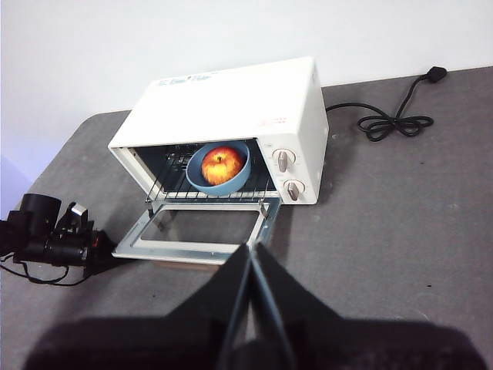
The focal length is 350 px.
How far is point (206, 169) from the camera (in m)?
0.606
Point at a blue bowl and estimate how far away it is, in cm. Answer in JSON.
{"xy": [196, 179], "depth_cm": 62.1}
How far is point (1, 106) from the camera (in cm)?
121.2
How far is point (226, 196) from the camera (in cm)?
68.2
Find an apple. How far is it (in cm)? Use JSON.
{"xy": [223, 162], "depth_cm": 58.7}
